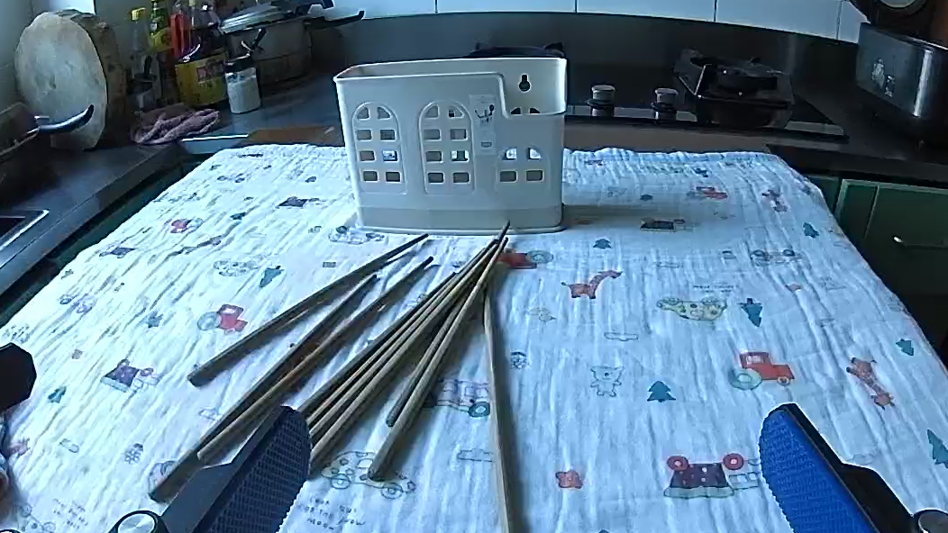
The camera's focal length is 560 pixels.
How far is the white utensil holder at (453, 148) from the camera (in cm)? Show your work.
Real span ≈ 18.8 cm
Edges: (346, 150), (563, 143)
Apparent span = √((563 − 346)² + (150 − 143)²) = 217 px
Depth = focal length × real span ÷ apparent span = 560 × 18.8 ÷ 217 = 48.5 cm
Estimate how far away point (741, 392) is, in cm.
31.0
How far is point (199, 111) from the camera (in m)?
0.88
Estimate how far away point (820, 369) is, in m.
0.32
